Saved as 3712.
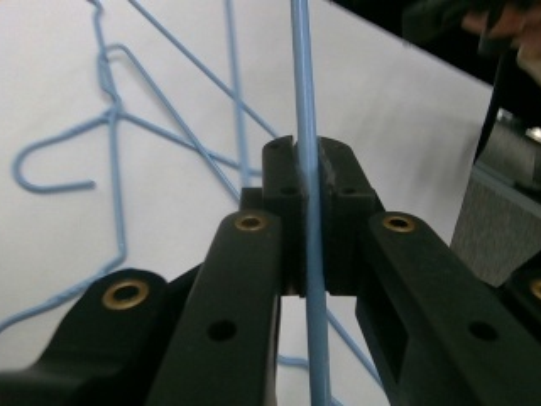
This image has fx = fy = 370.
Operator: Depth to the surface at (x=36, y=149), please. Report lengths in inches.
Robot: 11.7 inches
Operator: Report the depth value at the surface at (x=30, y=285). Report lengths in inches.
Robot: 9.7 inches
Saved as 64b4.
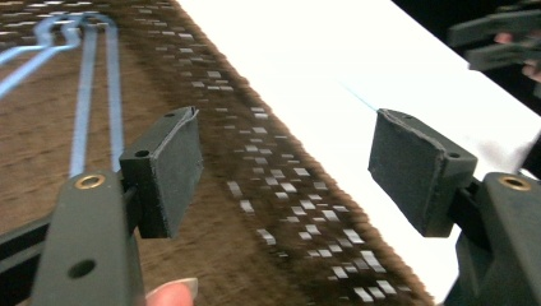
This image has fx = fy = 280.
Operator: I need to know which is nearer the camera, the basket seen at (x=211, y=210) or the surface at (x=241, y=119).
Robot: The surface at (x=241, y=119)
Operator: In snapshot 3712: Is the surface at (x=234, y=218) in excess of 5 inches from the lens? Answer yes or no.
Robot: No
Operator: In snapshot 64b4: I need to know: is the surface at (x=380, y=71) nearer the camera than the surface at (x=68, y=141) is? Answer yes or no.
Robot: No
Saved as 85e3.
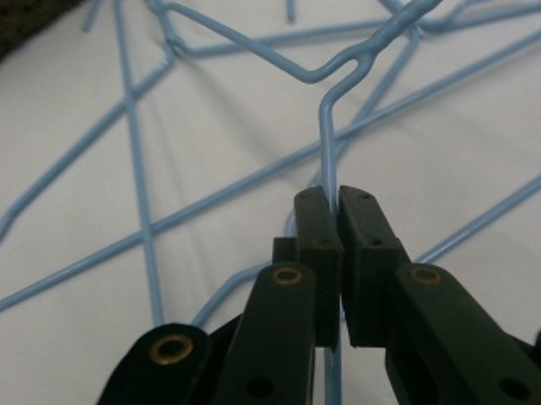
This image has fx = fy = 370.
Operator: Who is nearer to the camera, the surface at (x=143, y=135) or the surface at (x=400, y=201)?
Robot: The surface at (x=400, y=201)
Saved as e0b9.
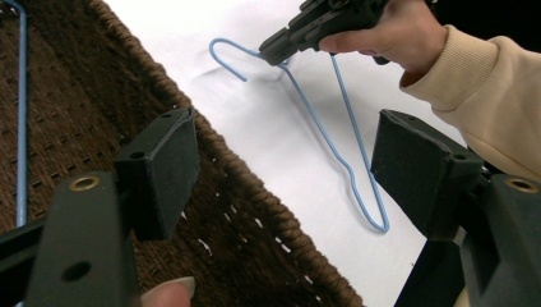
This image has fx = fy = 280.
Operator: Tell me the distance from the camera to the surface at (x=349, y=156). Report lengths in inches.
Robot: 12.8 inches
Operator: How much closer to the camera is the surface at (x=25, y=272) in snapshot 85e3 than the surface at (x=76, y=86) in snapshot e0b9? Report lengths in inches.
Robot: 2.0 inches
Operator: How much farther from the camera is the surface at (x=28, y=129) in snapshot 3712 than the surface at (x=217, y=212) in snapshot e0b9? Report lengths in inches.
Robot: 5.7 inches
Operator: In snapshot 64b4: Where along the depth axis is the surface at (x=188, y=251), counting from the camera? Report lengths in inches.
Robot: 8.4 inches
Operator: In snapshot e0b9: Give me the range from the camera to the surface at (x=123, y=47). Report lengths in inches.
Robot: 5.8 inches
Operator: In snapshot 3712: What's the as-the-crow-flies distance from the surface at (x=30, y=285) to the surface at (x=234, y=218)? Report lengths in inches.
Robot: 8.9 inches
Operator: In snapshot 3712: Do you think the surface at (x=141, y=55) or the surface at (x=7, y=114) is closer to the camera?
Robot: The surface at (x=7, y=114)
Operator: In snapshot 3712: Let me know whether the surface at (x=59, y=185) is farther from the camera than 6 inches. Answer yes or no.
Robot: Yes
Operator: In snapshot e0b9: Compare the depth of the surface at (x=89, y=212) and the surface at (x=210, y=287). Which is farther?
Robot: The surface at (x=210, y=287)
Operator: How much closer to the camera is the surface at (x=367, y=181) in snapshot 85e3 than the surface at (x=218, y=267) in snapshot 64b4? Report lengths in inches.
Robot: 1.4 inches
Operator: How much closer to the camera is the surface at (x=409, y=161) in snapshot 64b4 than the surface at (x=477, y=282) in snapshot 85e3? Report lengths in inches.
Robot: 2.3 inches
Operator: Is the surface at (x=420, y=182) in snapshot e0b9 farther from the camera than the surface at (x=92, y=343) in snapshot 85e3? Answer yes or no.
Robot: No
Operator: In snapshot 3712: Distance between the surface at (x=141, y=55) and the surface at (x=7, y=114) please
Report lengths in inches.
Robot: 5.2 inches
